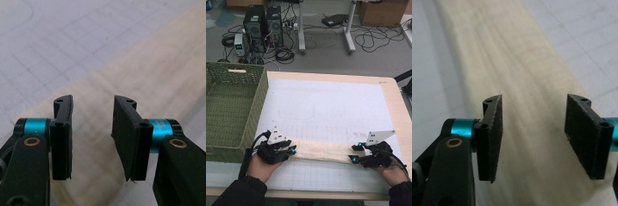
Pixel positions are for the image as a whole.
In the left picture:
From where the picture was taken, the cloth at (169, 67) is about 0.189 m away.
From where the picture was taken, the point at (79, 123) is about 0.134 m away.
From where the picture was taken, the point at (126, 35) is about 0.210 m away.
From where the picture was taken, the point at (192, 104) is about 0.171 m away.
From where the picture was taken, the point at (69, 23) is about 0.207 m away.
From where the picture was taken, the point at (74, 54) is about 0.181 m away.
